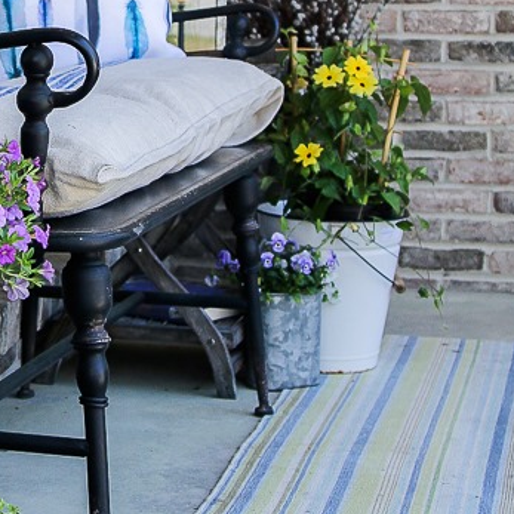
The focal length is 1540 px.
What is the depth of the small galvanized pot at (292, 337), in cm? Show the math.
Edges: (288, 295), (290, 390)
True span ≈ 19.8 cm
Span in pixels = √((290 − 288)² + (390 − 295)²) = 95 px
Depth = focal length × true span / span in pixels = 1540 × 19.8 / 95 = 321.0 cm
